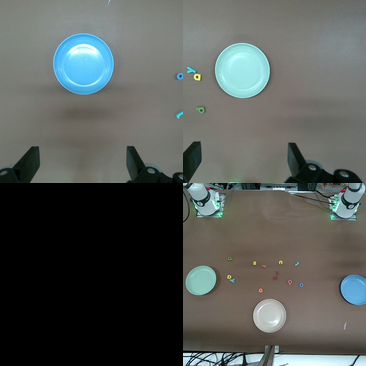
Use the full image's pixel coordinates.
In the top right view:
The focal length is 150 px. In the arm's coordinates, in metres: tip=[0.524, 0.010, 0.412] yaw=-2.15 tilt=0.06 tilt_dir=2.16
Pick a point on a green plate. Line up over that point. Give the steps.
Green plate: at (242, 70)
Spot straight below the gripper: (254, 89)
Gap right in the image: about -0.045 m
Gap up in the image: about 0.072 m
Image right, in the arm's axes = (cos(yaw), sin(yaw)) = (cos(-2.15), sin(-2.15)) = (-0.547, -0.837)
Image up, in the arm's axes = (-sin(yaw), cos(yaw)) = (0.837, -0.547)
Move = gap right * image right + gap up * image up = -0.045 * (-0.547, -0.837) + 0.072 * (0.837, -0.547) = (0.085, -0.002) m
Target = tip + move = (0.524, 0.010) + (0.085, -0.002) = (0.609, 0.008) m
Distance to move = sqrt(0.085^2 + (-0.002)^2) = 0.085 m
Lined up before moving (within 0.02 m)? 0.085 >= 0.02, so no
